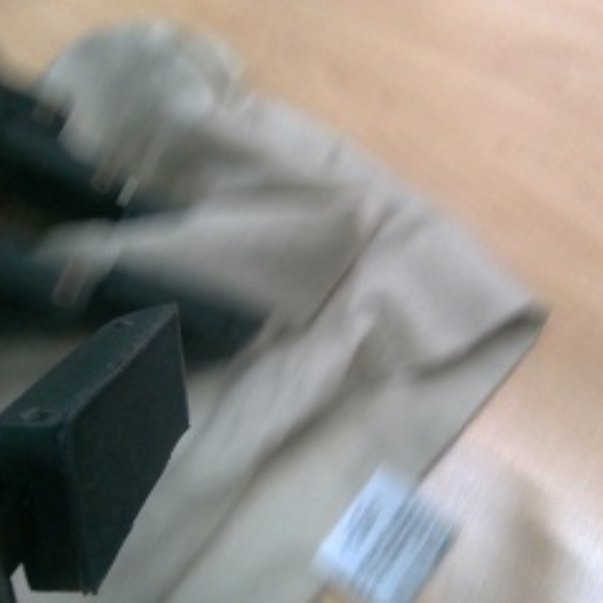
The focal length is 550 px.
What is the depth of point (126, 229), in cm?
14.4
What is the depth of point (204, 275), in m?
0.14
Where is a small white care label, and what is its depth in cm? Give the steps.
Pixel: (383, 548)
Endpoints: (347, 514), (428, 574)
Size in the image = √((428 − 347)² + (574 − 514)²) = 101 px
Real size ≈ 2.3 cm
Distance from the camera = focal length × real size / size in the image = 550 × 2.3 / 101 = 12.5 cm
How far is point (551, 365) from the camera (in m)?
0.15
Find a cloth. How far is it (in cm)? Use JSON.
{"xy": [400, 330], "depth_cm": 16.2}
